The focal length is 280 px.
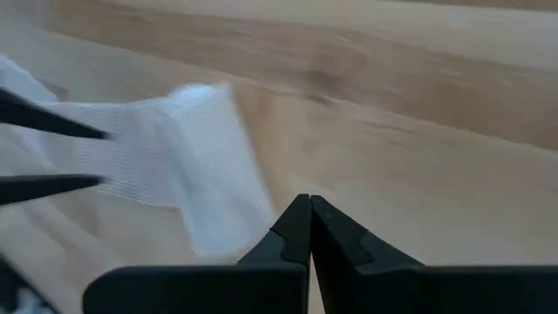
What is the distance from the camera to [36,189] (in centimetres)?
14.8

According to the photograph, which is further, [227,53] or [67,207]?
[67,207]

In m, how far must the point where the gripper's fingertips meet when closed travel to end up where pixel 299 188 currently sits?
0.042

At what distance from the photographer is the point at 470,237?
116 millimetres

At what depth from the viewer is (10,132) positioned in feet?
1.059

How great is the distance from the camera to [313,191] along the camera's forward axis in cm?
14.7

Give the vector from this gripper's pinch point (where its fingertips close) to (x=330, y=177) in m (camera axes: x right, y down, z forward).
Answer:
(0.013, -0.009, 0.032)

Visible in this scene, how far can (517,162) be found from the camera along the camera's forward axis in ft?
0.342

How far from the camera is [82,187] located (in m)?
0.161

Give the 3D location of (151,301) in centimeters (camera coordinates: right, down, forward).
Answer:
(-1.7, 1.8, 3.6)

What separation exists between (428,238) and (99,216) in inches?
10.63

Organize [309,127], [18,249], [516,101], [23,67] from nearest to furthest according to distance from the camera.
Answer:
[516,101], [309,127], [23,67], [18,249]

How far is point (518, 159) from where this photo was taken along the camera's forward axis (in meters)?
0.104

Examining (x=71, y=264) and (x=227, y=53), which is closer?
(x=227, y=53)

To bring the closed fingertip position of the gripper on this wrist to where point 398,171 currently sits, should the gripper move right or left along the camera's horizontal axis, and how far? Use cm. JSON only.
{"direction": "right", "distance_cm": 4.1}

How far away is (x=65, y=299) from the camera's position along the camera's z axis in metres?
0.326

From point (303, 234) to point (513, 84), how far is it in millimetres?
95

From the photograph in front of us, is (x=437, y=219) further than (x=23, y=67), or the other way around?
(x=23, y=67)

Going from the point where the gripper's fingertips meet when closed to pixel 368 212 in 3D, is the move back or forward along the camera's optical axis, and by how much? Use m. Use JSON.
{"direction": "forward", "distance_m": 0.026}

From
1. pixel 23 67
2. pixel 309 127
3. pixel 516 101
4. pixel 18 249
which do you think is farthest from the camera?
pixel 18 249

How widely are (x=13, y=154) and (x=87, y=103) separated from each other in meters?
0.187

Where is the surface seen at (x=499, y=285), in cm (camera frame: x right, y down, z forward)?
(2.7, 1.6, 3.5)

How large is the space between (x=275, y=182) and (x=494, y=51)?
0.367 ft

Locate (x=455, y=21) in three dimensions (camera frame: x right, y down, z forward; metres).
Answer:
(0.065, -0.052, 0.106)

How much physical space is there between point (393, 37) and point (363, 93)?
0.025 meters

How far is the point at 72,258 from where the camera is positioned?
299mm

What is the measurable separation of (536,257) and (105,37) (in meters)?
0.283
